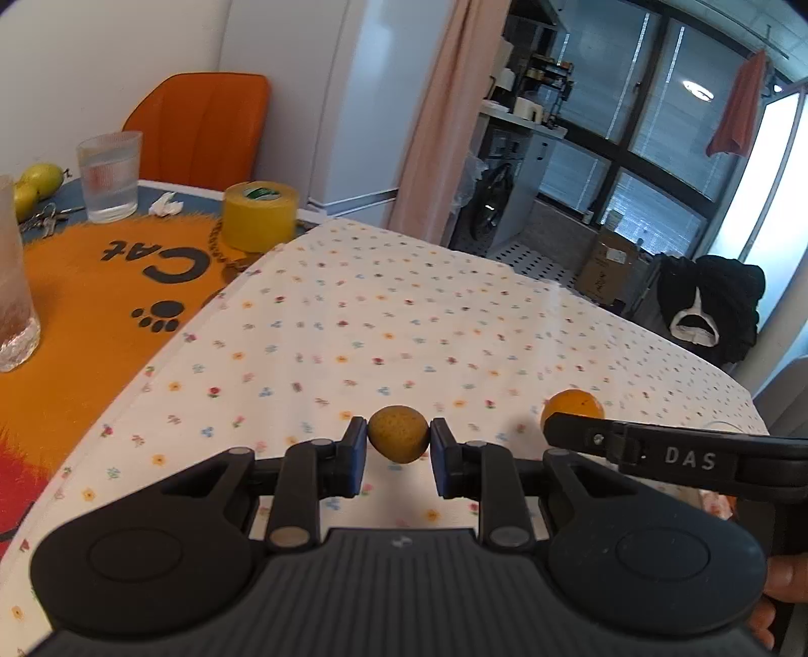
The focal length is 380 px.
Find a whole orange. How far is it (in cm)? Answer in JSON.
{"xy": [576, 402], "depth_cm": 19.3}
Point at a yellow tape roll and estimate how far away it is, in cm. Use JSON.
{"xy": [259, 213], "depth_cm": 32.3}
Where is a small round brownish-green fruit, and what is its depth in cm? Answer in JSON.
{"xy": [397, 429], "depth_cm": 14.2}
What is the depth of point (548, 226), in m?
2.53
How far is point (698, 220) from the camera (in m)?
1.92
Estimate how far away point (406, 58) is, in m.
0.75
